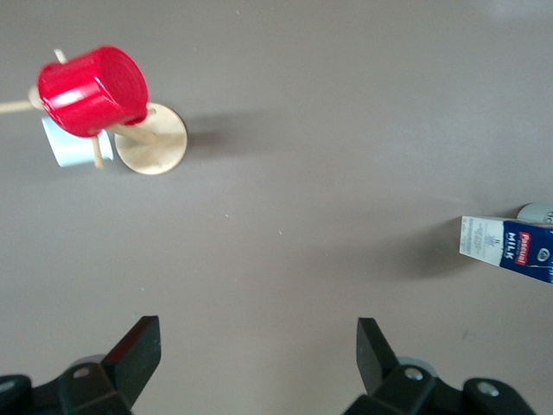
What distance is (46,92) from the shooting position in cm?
29.8

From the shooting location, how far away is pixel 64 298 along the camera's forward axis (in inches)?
24.37

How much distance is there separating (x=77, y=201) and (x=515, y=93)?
818 millimetres

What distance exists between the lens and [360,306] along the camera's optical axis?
629 millimetres

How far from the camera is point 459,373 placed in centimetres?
64.4

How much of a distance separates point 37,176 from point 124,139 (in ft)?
0.58

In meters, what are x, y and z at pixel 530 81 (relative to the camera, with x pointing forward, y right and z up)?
(0.599, 0.454, 0.234)

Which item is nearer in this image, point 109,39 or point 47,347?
point 109,39

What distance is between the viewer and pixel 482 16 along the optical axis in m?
0.59

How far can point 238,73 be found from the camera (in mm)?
590

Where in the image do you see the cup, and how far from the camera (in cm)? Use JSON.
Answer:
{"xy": [537, 213], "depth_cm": 57.2}

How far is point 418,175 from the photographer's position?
61.0 cm

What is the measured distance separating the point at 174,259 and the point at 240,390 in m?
0.28

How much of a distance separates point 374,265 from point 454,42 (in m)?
0.42

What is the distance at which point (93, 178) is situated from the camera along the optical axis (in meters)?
0.60

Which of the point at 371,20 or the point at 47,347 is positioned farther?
the point at 47,347

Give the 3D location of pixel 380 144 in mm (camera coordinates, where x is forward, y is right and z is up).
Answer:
(604, 183, 120)

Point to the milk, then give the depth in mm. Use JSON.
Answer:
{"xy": [510, 249], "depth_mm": 492}
